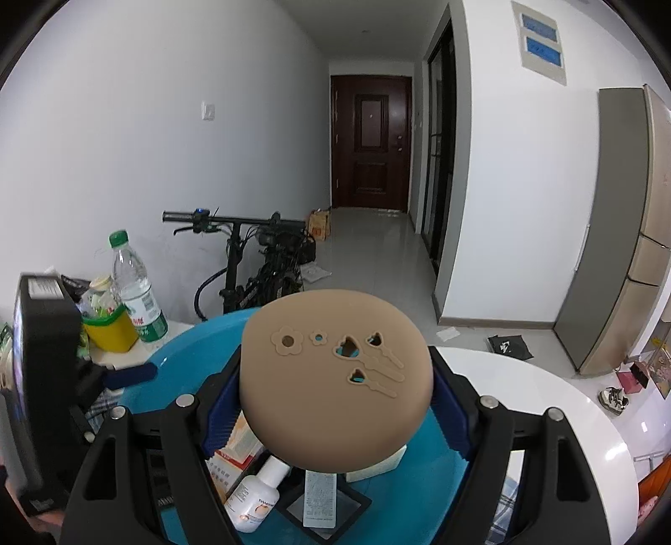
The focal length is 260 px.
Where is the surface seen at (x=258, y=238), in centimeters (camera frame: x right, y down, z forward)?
(-34.2, -19.3, 114.0)

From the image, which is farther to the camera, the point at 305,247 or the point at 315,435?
the point at 305,247

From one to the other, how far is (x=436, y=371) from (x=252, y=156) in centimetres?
170.9

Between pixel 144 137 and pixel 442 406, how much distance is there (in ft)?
3.515

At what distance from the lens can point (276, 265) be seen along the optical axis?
1.282 metres

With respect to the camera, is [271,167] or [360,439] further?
[271,167]

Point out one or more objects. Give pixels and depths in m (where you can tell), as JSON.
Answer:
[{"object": "white table", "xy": [545, 403]}, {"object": "white bottle", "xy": [256, 495], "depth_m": 0.159}, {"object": "basin", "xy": [185, 348], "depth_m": 0.271}, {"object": "tan slipper", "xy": [336, 373], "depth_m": 0.090}]

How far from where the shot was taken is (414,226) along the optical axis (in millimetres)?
3279

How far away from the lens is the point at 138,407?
0.187 m

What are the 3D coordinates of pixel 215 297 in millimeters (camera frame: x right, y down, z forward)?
(-621, 89, 1260)

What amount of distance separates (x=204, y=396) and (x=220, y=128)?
4.611ft

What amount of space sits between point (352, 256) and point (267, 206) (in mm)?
992

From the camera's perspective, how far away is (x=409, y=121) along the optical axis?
10.453 ft

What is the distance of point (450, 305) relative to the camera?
1.506 meters

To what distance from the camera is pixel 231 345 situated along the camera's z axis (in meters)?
0.314

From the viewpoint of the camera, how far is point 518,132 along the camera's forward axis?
0.907 metres

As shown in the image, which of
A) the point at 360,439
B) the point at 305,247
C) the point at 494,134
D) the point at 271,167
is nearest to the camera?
the point at 360,439
